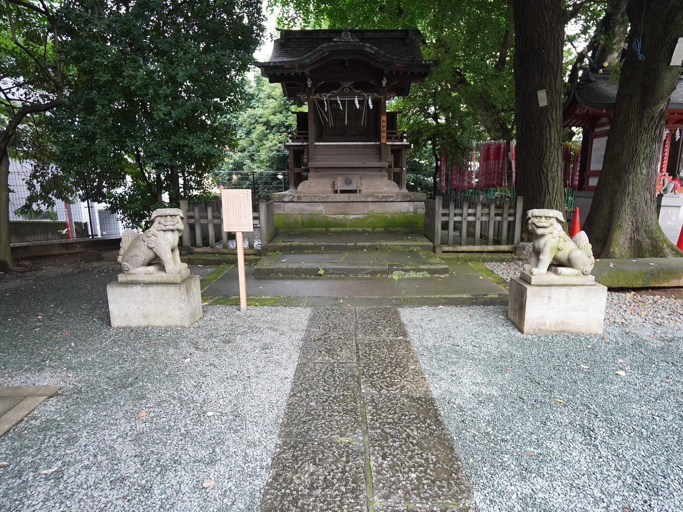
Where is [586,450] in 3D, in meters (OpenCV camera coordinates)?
(1.40, 1.11, 2.15)

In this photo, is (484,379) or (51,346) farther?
(51,346)

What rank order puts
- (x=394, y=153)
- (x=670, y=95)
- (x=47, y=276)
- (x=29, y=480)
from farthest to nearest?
(x=394, y=153), (x=47, y=276), (x=670, y=95), (x=29, y=480)

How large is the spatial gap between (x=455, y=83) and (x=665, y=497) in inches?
578

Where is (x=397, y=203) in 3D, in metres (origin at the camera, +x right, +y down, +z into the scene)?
(1.31, -1.22, 8.83)

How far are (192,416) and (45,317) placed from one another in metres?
3.16

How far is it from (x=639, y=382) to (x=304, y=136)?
9.48 m

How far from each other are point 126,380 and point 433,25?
43.8 ft

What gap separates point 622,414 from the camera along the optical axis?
2.47 m

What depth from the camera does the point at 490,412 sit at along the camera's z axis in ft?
8.27

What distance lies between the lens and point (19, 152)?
833cm

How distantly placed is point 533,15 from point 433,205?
391 cm

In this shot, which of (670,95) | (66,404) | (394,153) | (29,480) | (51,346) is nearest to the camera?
(29,480)

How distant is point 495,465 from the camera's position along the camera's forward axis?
6.73ft

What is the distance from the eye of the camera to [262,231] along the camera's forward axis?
6987 millimetres

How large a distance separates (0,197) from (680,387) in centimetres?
985

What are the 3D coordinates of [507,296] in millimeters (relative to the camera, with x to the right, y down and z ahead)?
(2128, 526, 4839)

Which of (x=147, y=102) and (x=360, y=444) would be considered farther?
(x=147, y=102)

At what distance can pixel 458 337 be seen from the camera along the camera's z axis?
3.73m

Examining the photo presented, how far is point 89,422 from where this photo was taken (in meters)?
2.47

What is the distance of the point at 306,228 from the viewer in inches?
344

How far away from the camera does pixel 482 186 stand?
13.6m

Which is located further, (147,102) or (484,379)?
(147,102)
